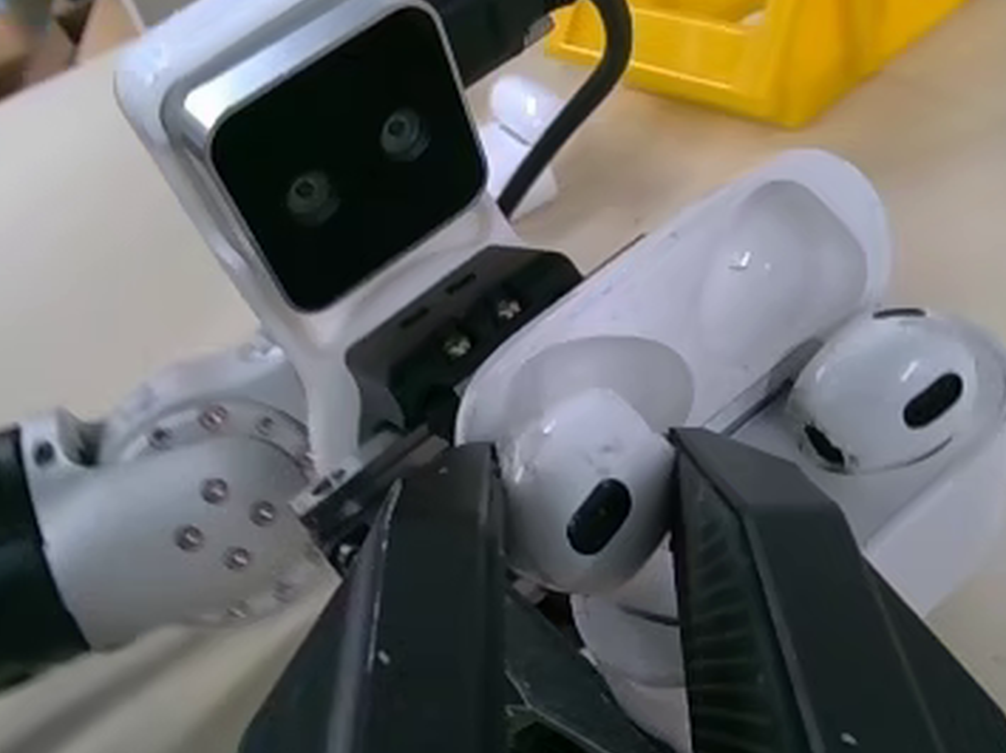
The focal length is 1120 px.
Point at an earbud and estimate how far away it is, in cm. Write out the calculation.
Location: (879, 400)
Opposite edges: (791, 418), (973, 366)
Apparent size = sqrt((973 - 791)^2 + (418 - 366)^2) = 189 px
Physical size: about 1.9 cm
Distance = focal length * physical size / apparent size = 1120 * 1.9 / 189 = 11.3 cm
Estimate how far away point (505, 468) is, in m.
0.105
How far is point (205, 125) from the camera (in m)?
0.157
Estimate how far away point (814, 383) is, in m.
0.120
